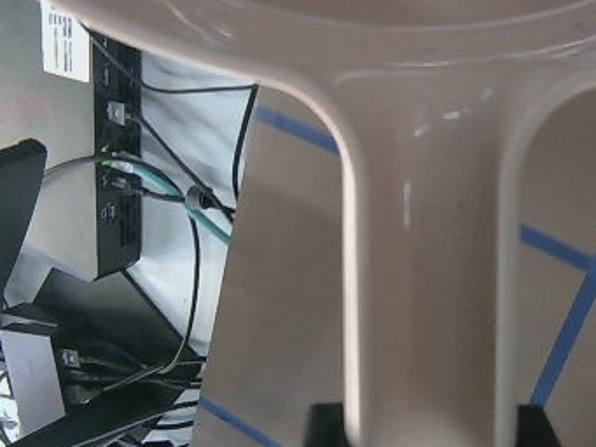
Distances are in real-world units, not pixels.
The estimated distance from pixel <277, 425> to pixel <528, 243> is 9.0in.
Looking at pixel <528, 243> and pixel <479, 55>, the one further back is pixel <528, 243>.
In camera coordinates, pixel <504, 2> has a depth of 6.9in.
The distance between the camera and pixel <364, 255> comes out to 5.4in.
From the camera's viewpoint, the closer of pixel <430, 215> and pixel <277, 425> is pixel <430, 215>.
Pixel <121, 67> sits 26.8in from the camera.
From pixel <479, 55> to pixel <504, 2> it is 1.4in.
